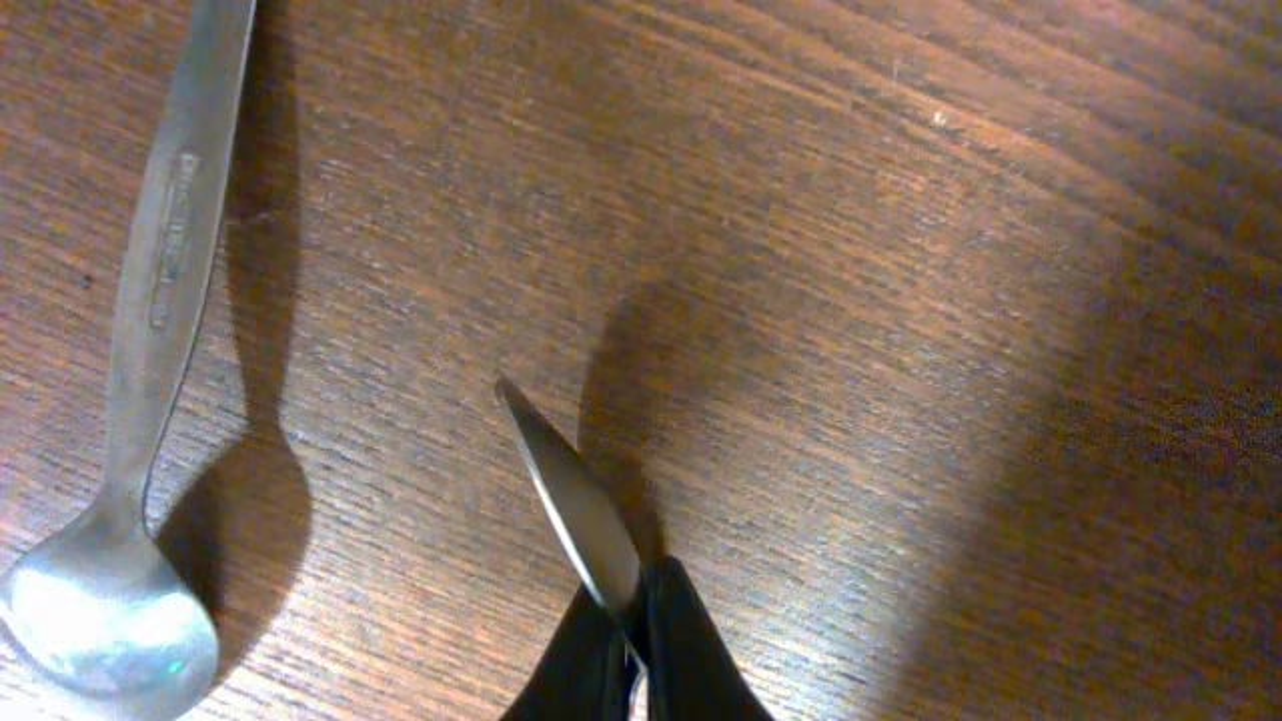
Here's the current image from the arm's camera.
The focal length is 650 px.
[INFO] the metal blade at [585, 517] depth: 9.2 centimetres
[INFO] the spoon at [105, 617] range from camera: 9.2 centimetres
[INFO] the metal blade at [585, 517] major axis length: 3.4 centimetres
